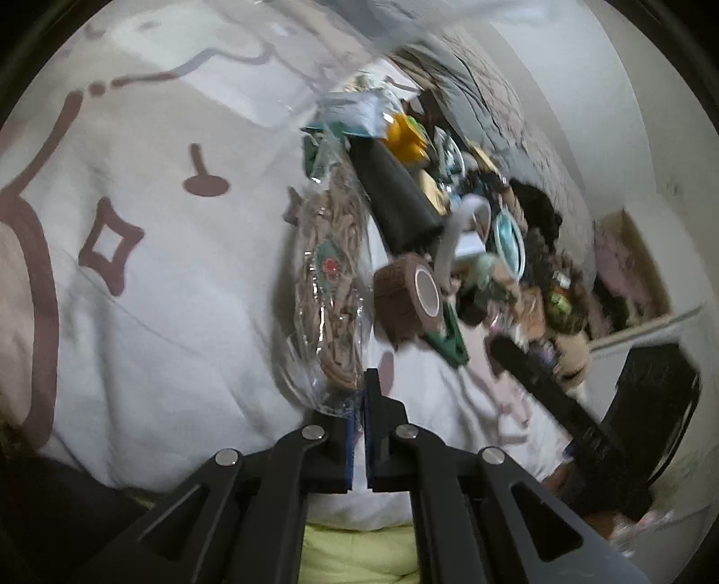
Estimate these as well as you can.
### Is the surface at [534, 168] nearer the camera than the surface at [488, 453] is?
No.

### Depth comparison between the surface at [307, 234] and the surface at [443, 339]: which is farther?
It's the surface at [443, 339].

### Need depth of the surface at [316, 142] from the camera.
Estimated at 17.1 centimetres.

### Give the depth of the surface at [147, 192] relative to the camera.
The camera is 8.0 centimetres from the surface at [147, 192].

